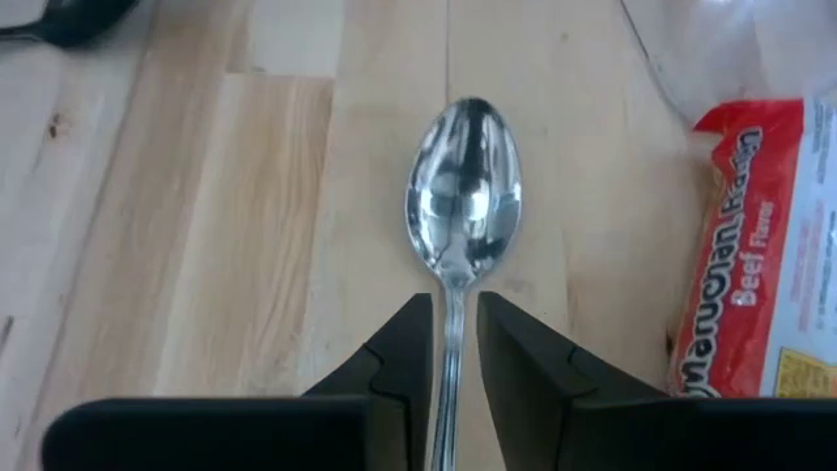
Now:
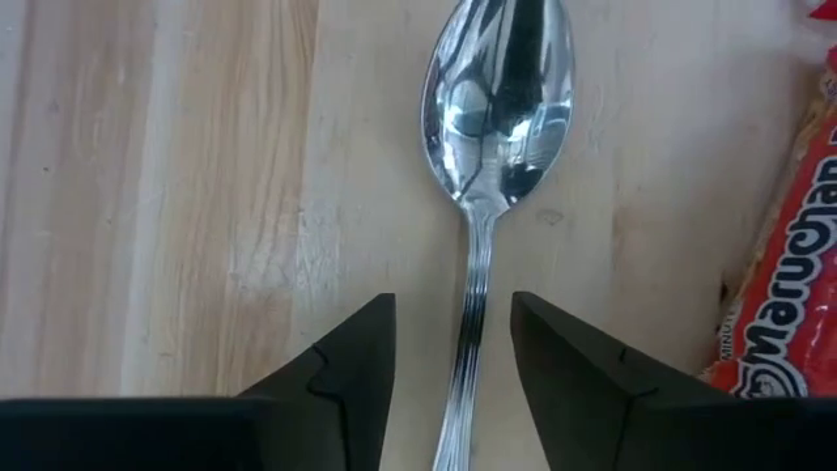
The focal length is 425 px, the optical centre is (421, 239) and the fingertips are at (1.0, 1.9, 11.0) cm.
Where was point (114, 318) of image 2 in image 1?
[146, 377]
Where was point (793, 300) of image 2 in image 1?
[708, 336]
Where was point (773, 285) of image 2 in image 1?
[695, 327]
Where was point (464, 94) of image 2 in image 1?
[436, 185]
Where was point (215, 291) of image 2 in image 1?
[234, 352]
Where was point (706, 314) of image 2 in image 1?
[656, 362]
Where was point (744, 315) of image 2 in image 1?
[679, 355]
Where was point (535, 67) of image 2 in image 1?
[487, 164]
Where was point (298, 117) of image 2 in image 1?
[310, 212]
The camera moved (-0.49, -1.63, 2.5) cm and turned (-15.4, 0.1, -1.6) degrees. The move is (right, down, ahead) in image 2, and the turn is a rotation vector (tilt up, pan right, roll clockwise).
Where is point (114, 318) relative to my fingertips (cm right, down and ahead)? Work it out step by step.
Same point in image 1: (146, 377)
Lens distortion: small
With the camera's turn undone = (146, 377) rotated by (15.4, -0.1, 1.6) degrees = (156, 251)
Parallax in y = 251 - 318 = -67 px
Pixels from centre = 251 - 239 = 12 px
Depth = (focal length * move down - pixels from centre * move ahead) / parallax = (425 * (-1.63) - 12 * 2.5) / (-67) = (-692.75 - 30) / (-67) = -722.75 / (-67) = 10.8 cm
Right of the camera = (x - centre x) * depth / focal length = (114 - 421) * 10.8 / 425 = -7.8 cm
Down from the camera = (y - centre y) * depth / focal length = (318 - 239) * 10.8 / 425 = 2.0 cm
From the fingertips = (right, down, depth) - fingertips = (-7.8, 2.0, 10.8) - (1.0, 1.9, 11.0) = (-8.8, 0.1, -0.2) cm
Between the fingers? no
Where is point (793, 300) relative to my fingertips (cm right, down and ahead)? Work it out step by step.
Same point in image 1: (708, 336)
Lens distortion: small
With the camera's turn undone = (708, 336) rotated by (15.4, -0.1, 1.6) degrees = (698, 228)
Parallax in x = 698 - 793 = -95 px
Pixels from centre = 698 - 421 = 277 px
Depth = (focal length * move right - pixels from centre * move ahead) / parallax = (425 * (-0.49) - 277 * 2.5) / (-95) = (-208.25 - 692.5) / (-95) = -900.75 / (-95) = 9.5 cm
Right of the camera = (x - centre x) * depth / focal length = (793 - 421) * 9.5 / 425 = 8.3 cm
Down from the camera = (y - centre y) * depth / focal length = (300 - 239) * 9.5 / 425 = 1.4 cm
From the fingertips = (right, down, depth) - fingertips = (8.3, 1.4, 9.5) - (1.0, 1.9, 11.0) = (7.3, -0.5, -1.5) cm
Between the fingers? no
